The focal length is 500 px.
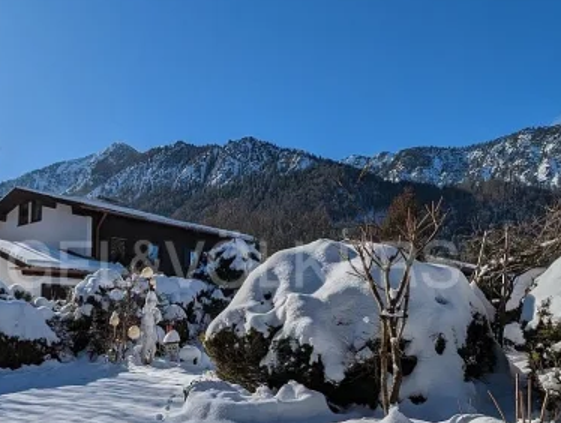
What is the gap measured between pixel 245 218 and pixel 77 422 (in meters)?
40.7

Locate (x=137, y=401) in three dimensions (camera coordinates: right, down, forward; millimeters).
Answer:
(-1752, 2317, 5705)

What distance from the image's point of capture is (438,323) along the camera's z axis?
16.7ft

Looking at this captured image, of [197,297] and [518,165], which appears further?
[518,165]

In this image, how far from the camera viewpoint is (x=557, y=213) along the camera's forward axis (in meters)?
7.72

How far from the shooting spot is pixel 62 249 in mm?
19546

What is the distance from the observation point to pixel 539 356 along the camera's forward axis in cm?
418

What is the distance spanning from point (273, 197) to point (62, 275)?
4073cm

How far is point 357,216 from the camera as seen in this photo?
8.70 m

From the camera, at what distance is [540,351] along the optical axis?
166 inches

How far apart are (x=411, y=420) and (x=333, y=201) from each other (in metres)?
38.8

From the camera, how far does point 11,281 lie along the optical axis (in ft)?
55.6

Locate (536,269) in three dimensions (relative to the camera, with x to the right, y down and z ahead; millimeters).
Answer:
(3052, 763, 6821)

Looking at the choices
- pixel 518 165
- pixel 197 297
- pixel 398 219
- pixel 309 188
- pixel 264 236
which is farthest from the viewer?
pixel 518 165

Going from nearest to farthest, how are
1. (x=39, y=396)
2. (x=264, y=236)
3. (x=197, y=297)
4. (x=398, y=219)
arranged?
(x=39, y=396) → (x=398, y=219) → (x=197, y=297) → (x=264, y=236)

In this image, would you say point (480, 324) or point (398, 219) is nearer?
point (480, 324)

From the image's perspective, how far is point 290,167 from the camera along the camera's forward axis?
266ft

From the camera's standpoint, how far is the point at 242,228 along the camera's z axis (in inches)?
1587

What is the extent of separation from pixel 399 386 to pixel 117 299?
26.6 ft

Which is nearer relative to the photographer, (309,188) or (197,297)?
(197,297)

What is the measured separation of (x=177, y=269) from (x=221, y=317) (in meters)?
16.3

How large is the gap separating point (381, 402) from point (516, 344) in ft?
3.98

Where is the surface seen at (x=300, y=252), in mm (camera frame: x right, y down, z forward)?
(198, 538, 6358)
